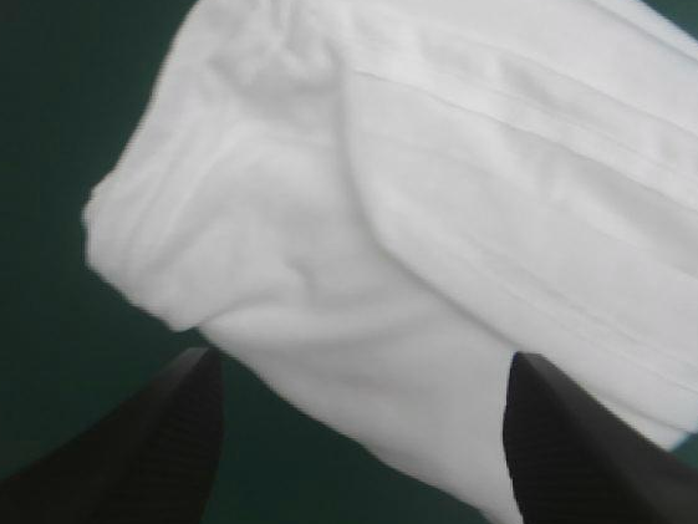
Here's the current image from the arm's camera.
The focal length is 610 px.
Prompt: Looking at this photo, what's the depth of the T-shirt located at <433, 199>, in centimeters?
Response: 23.5 centimeters

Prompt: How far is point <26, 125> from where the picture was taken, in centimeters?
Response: 32.7 centimeters

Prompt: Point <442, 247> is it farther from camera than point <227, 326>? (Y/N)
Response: N

